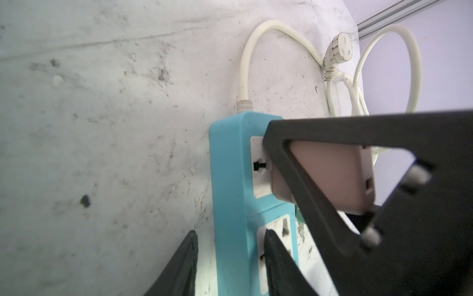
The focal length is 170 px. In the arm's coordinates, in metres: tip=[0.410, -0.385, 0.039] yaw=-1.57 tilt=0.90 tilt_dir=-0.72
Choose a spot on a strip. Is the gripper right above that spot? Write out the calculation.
Strip: at (228, 167)
Spot straight below the gripper: (231, 242)
Gap right in the picture ≈ -0.003 m
Gap up in the picture ≈ 0.039 m
Picture right, in the arm's axes = (cos(yaw), sin(yaw)) = (cos(-1.57), sin(-1.57)) = (0.001, -1.000)
Picture up, in the arm's axes = (-sin(yaw), cos(yaw)) = (1.000, 0.001)
Move = gap right × picture right + gap up × picture up = -0.003 × (0.001, -1.000) + 0.039 × (1.000, 0.001) = (0.039, 0.003) m
Target = tip + move = (0.410, -0.385) + (0.039, 0.003) = (0.449, -0.382) m
Length of the move = √(0.039² + 0.003²) = 0.039 m
Lined up (within 0.02 m)? 0.039 ≥ 0.02, so no
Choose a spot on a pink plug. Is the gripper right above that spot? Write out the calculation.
Pink plug: at (330, 174)
Spot straight below the gripper: (231, 242)
Gap right in the picture ≈ 0.019 m
Gap up in the picture ≈ 0.035 m
Picture right, in the arm's axes = (cos(yaw), sin(yaw)) = (cos(-1.57), sin(-1.57)) = (0.001, -1.000)
Picture up, in the arm's axes = (-sin(yaw), cos(yaw)) = (1.000, 0.001)
Move = gap right × picture right + gap up × picture up = 0.019 × (0.001, -1.000) + 0.035 × (1.000, 0.001) = (0.035, -0.019) m
Target = tip + move = (0.410, -0.385) + (0.035, -0.019) = (0.445, -0.404) m
Length of the move = √(0.035² + (-0.019)²) = 0.040 m
Lined up (within 0.02 m)? 0.040 ≥ 0.02, so no
